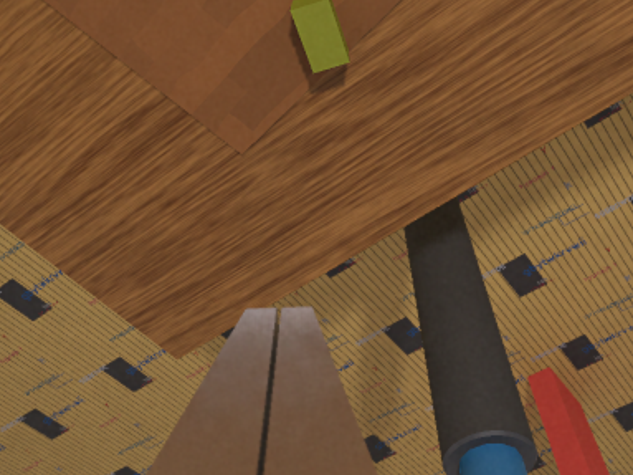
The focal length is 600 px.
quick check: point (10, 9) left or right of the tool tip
left
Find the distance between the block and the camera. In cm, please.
34.3 cm
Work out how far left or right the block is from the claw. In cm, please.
0.6 cm right
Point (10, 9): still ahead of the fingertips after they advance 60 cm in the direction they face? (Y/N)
N
